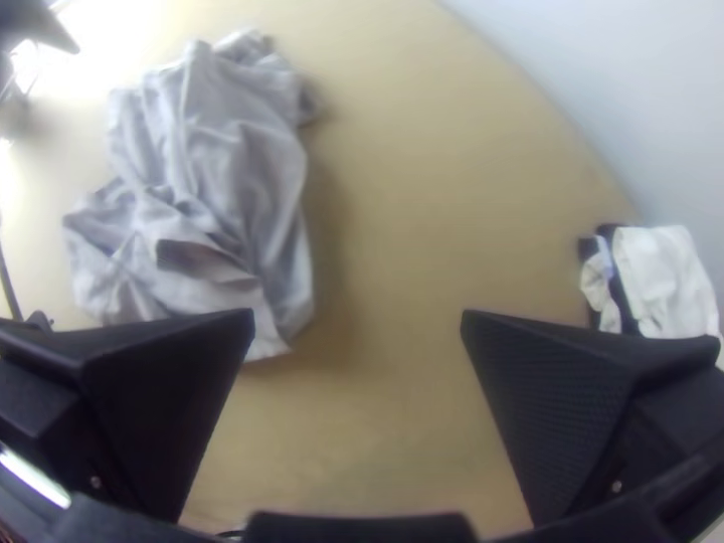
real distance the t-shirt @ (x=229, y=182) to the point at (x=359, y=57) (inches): 10.3
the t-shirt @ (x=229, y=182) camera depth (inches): 10.3
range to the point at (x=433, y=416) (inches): 12.5
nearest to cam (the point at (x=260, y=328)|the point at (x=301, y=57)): point at (x=260, y=328)
